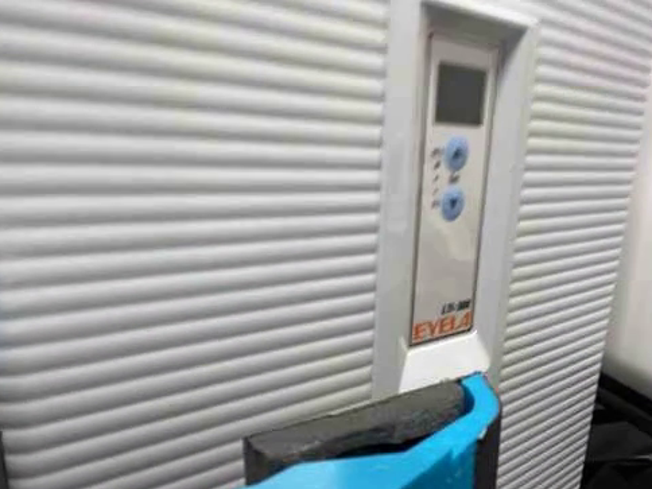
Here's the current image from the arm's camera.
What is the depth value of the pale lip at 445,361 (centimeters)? 25.9 centimeters
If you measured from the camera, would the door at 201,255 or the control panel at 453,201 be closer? the door
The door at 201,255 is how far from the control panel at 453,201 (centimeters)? 10.6 centimeters
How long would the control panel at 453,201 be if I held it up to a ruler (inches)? 4.5 inches
